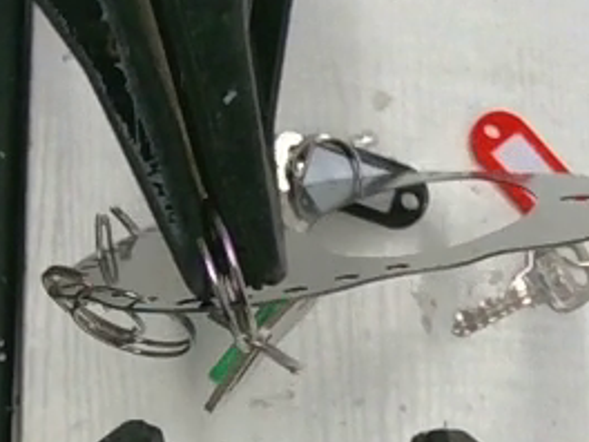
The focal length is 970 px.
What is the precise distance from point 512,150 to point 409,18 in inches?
2.28

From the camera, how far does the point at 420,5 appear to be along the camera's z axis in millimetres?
345

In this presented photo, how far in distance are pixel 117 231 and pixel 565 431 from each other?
6.23 inches

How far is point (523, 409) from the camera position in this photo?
1.009ft

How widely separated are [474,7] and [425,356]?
0.408 feet

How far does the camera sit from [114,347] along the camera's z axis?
0.990 ft

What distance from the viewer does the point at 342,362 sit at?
0.31 m

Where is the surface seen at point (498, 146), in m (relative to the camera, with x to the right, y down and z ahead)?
(0.069, -0.024, 0.331)

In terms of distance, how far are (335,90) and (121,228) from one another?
0.09 metres

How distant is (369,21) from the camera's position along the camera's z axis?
13.44 inches

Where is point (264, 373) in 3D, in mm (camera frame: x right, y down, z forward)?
(-9, 49, 304)

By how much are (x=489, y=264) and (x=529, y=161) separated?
0.04m

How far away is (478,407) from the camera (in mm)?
307

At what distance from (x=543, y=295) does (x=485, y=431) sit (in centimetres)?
5.0

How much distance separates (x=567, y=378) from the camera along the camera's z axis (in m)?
0.31

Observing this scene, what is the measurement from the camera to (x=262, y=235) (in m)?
0.15

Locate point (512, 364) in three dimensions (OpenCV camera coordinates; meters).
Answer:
(0.071, 0.047, 0.312)

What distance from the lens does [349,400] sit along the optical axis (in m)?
0.30
